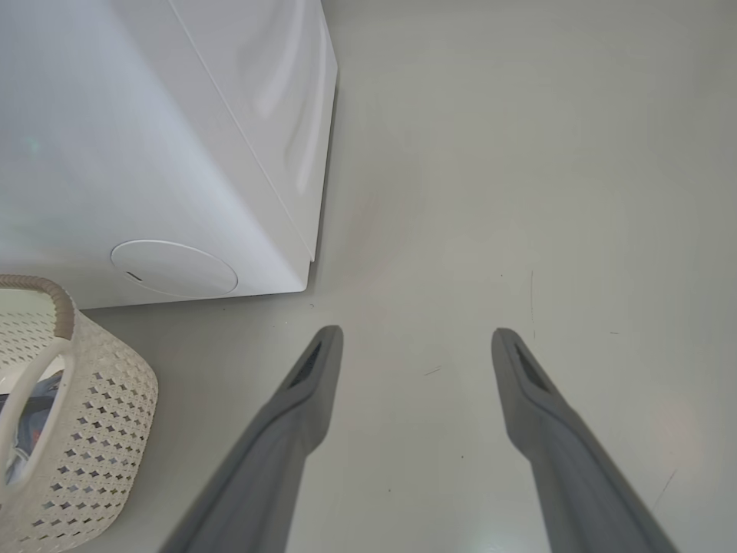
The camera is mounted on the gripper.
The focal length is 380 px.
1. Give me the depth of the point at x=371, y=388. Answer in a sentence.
It's about 34.7 cm away.
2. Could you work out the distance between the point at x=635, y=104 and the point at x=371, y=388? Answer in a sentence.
It's about 48.5 cm.
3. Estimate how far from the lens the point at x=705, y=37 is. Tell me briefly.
Close to 49.1 cm.
